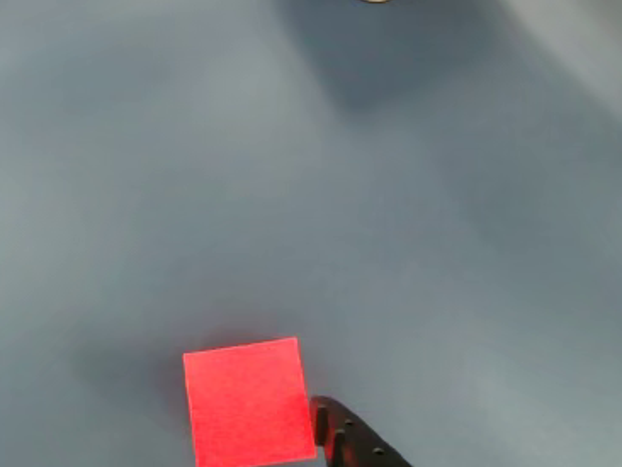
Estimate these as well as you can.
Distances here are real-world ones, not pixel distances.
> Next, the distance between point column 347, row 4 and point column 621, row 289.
Point column 347, row 4 and point column 621, row 289 sit about 14.4 cm from each other.
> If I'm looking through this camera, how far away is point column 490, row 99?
The image puts point column 490, row 99 at a depth of 23.2 cm.
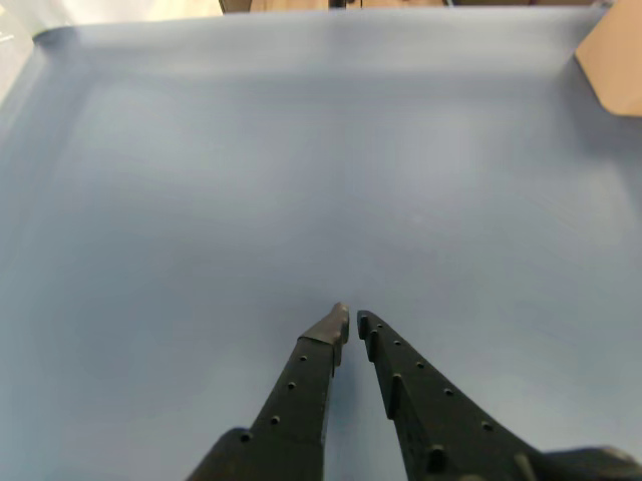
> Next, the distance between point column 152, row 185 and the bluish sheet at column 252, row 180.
Point column 152, row 185 and the bluish sheet at column 252, row 180 sit about 5.7 cm from each other.
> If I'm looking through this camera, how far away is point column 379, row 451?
The image puts point column 379, row 451 at a depth of 14.1 cm.
